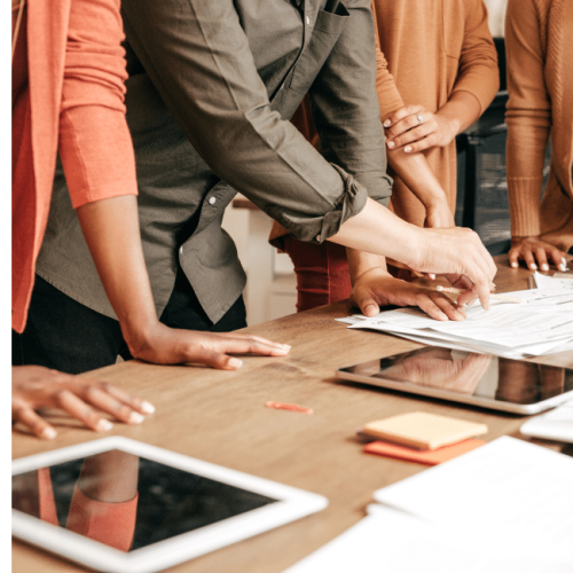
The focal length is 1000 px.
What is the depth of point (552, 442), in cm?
90.5
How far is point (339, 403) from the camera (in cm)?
99.6
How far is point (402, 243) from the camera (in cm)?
129.2
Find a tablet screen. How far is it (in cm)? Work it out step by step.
Location: (127, 497)
Edges: (13, 493), (274, 502)
Apparent span = √((274 − 13)² + (502 − 493)²) = 261 px
Physical span ≈ 20.1 cm
Depth = focal length × physical span / apparent span = 1000 × 20.1 / 261 = 77.0 cm
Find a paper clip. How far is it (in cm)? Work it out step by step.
Location: (289, 407)
Edges: (265, 403), (313, 410)
Apparent span = √((313 − 265)² + (410 − 403)²) = 49 px
Physical span ≈ 4.7 cm
Depth = focal length × physical span / apparent span = 1000 × 4.7 / 49 = 95.9 cm
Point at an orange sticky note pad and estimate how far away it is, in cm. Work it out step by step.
Location: (422, 454)
Edges: (366, 452), (484, 442)
Apparent span = √((484 − 366)² + (452 − 442)²) = 118 px
Physical span ≈ 10.2 cm
Depth = focal length × physical span / apparent span = 1000 × 10.2 / 118 = 86.4 cm
